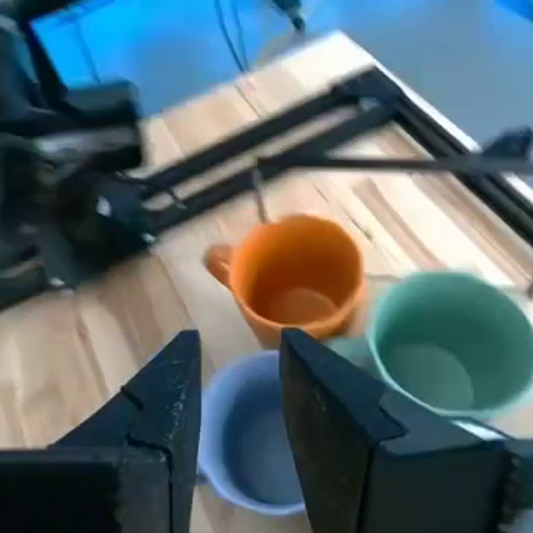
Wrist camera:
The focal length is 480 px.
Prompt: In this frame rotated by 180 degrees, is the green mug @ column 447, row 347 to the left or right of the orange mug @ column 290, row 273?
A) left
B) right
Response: A)

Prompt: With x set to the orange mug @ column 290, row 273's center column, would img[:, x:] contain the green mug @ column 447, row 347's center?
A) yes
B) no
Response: A)

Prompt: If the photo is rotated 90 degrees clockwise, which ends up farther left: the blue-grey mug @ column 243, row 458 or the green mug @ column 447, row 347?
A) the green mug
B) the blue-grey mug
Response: B)

